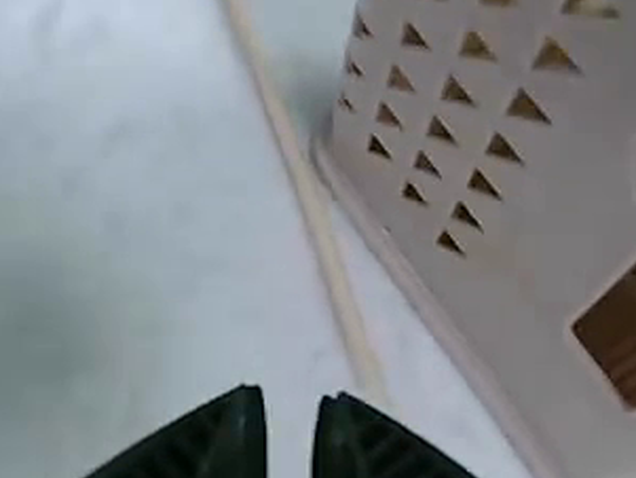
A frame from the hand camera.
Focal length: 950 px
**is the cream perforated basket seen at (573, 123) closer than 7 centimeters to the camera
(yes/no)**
No

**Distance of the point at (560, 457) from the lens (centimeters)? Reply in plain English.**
The depth of the point at (560, 457) is 25 centimeters.

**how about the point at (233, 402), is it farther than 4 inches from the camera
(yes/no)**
Yes

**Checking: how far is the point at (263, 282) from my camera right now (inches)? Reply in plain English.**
From the viewpoint of this photo, the point at (263, 282) is 10 inches away.

